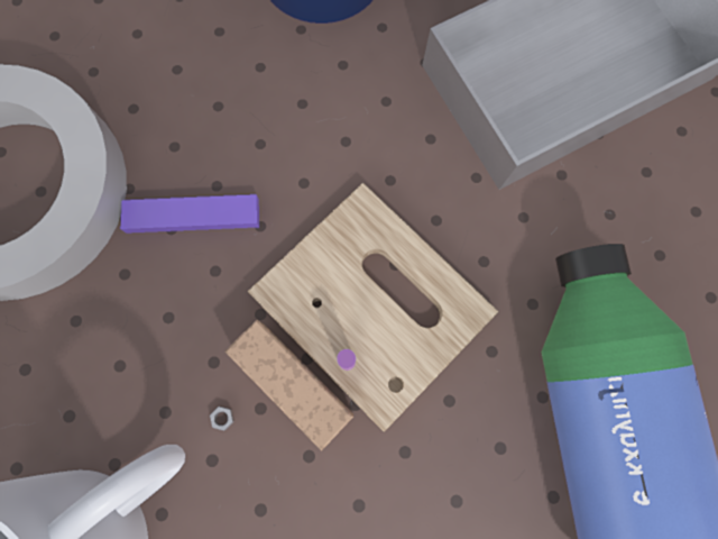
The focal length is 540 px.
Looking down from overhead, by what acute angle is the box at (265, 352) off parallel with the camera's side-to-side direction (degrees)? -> 44
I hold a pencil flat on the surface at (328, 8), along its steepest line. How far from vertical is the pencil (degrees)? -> 6
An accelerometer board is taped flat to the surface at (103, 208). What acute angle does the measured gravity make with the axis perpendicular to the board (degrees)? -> 89
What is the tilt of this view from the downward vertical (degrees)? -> 12
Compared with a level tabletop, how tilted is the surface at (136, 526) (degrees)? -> 85
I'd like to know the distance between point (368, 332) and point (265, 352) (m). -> 0.05
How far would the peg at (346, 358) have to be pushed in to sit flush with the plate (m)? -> 0.03
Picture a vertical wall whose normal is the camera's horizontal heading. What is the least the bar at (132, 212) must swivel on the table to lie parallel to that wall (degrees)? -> 3
